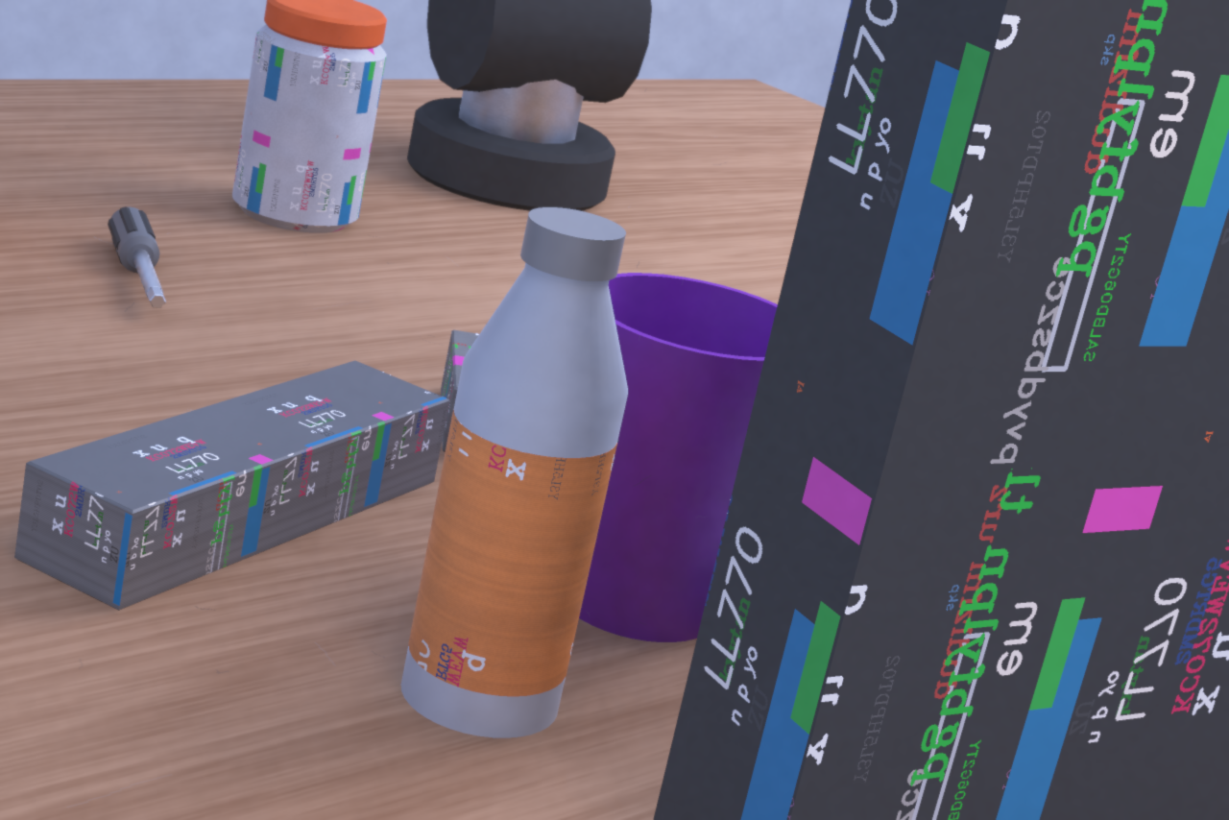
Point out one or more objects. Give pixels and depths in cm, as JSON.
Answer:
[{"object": "cup", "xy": [673, 449], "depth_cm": 75.8}, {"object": "box", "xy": [226, 481], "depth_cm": 76.0}]

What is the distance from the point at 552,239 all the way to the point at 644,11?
651 millimetres

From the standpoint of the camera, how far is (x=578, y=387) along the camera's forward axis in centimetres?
66.8

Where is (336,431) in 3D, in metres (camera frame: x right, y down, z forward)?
(-0.102, 0.008, 0.818)

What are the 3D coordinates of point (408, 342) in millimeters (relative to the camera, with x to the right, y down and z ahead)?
(-95, -31, 1036)

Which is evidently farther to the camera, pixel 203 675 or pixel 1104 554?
pixel 203 675

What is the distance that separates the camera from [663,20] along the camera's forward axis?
3468 millimetres

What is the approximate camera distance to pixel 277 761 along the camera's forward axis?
0.665 m

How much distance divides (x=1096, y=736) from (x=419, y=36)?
2.875m

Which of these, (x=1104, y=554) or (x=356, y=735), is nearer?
(x=1104, y=554)

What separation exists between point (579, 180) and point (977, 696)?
0.732 metres

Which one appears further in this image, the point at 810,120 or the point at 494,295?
the point at 810,120

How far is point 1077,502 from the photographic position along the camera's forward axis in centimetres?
59.0

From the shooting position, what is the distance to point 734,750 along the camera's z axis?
0.602 m

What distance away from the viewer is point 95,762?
644mm

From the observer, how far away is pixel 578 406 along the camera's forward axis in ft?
2.194

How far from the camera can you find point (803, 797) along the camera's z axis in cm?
58.1

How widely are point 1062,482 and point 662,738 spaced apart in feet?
0.645
